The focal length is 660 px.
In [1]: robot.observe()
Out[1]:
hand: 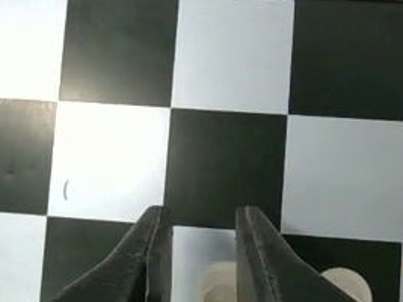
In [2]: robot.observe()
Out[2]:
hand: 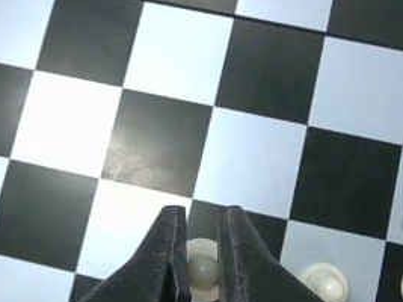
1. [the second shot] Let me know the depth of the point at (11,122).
about 222 mm
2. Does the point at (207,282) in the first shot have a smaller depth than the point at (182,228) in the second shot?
no
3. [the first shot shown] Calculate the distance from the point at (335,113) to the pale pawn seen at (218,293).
about 56 mm
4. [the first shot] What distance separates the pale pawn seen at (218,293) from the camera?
about 171 mm
